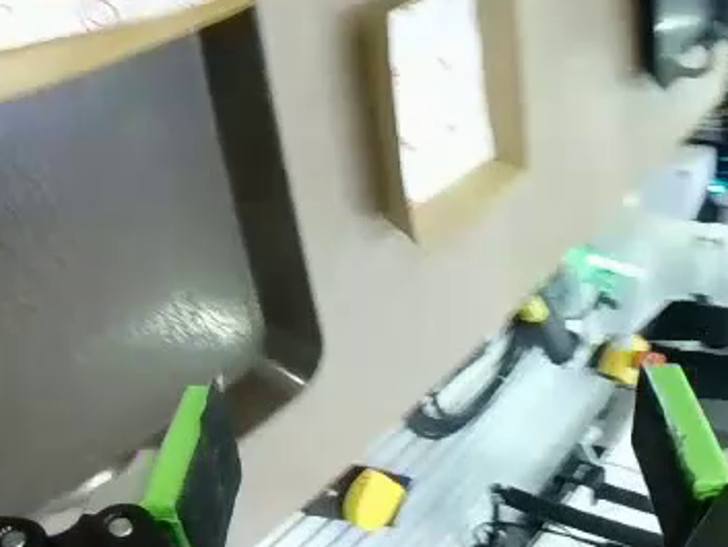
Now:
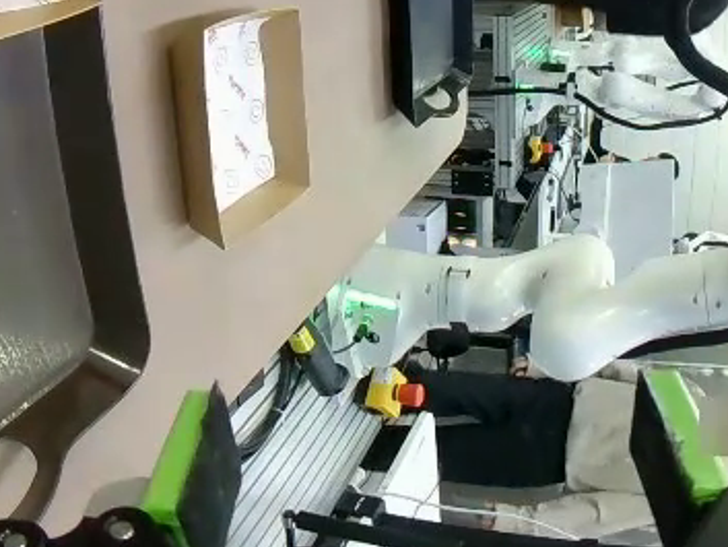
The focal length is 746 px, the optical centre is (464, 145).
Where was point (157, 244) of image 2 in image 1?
[349, 238]
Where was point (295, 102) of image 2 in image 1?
[514, 79]
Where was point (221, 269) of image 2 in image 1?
[417, 266]
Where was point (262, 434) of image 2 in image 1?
[482, 401]
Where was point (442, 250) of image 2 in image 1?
[701, 204]
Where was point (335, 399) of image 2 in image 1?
[566, 366]
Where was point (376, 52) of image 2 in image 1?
[619, 11]
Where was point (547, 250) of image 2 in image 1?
out of view
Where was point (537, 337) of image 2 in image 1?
out of view
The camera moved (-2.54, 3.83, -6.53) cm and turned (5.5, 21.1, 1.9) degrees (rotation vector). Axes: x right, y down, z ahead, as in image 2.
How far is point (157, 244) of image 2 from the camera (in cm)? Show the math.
Match in image 1: (349, 238)
Lens distortion: too large to triangulate
Depth ≈ 43.6 cm
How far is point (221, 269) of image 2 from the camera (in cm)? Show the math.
Match in image 1: (417, 266)
Lens distortion: too large to triangulate
Depth ≈ 51.0 cm
